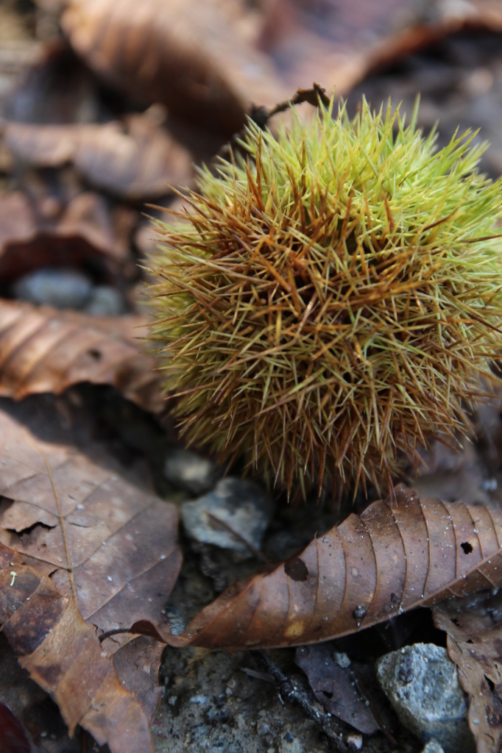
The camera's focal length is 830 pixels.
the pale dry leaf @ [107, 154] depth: 20.5 centimeters
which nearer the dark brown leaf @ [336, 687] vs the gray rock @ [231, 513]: the dark brown leaf
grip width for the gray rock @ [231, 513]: 1.5 centimeters
